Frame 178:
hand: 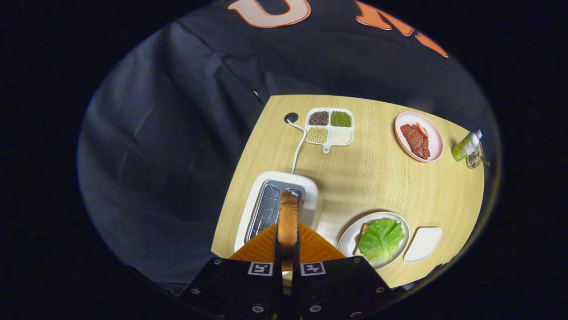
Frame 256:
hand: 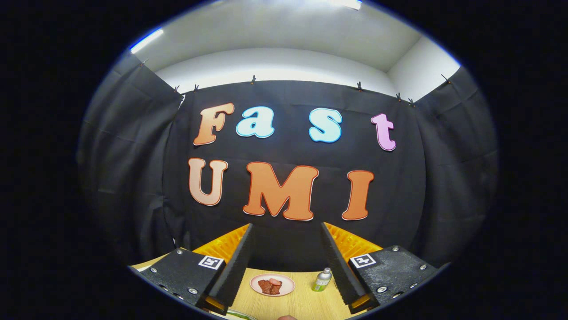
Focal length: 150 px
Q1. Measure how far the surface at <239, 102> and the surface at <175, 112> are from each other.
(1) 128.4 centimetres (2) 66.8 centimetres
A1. (2) 66.8 centimetres

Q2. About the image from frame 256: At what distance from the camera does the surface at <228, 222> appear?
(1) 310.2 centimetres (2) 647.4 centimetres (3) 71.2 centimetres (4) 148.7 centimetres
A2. (3) 71.2 centimetres

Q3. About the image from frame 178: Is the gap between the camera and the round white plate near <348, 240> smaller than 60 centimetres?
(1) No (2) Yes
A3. (2) Yes

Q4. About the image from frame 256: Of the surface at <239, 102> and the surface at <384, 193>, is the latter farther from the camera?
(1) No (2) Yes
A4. (1) No

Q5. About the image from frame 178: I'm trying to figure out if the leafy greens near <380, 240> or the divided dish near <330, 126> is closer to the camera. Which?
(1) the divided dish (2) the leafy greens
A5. (2) the leafy greens

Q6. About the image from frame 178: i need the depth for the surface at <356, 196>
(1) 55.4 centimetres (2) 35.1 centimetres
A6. (2) 35.1 centimetres

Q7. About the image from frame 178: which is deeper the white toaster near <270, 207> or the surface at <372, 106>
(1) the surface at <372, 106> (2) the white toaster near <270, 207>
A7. (1) the surface at <372, 106>

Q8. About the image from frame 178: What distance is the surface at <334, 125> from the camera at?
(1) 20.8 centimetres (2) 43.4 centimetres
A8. (2) 43.4 centimetres

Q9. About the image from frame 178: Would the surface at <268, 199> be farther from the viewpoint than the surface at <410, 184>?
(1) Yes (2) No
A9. (2) No

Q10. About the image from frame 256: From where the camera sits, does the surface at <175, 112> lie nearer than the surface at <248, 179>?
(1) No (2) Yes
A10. (1) No

